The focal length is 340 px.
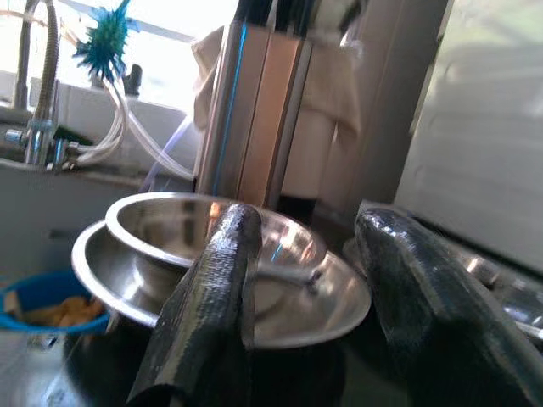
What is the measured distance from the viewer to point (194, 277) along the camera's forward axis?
6.4 cm

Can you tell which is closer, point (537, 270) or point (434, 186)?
point (537, 270)

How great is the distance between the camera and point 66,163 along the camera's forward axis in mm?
406

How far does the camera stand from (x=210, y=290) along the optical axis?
0.061m

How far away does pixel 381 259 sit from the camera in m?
0.079

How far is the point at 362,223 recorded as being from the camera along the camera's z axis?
0.301 ft

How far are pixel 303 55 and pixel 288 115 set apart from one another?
72 millimetres

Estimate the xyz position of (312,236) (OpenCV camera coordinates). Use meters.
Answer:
(0.031, 0.031, 0.268)

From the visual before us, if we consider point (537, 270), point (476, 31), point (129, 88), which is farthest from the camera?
point (129, 88)

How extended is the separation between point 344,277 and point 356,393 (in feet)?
0.279

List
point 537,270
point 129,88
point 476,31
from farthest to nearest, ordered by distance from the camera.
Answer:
point 129,88
point 476,31
point 537,270

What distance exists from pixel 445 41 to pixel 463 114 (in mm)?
143

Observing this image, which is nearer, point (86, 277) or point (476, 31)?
point (86, 277)

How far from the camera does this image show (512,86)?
432 mm

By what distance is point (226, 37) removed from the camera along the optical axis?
39.6 centimetres

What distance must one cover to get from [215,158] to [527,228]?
14.84 inches

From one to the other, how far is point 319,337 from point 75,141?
539mm

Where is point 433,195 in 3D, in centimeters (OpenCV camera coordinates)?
(25.2, -0.4, 53.6)

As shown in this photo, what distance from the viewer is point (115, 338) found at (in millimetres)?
181

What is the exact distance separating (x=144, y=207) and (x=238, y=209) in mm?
177

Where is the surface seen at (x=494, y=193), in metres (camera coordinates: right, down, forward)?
(0.285, -0.005, 0.436)

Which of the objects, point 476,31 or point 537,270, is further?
point 476,31

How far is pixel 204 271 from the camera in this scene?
65mm
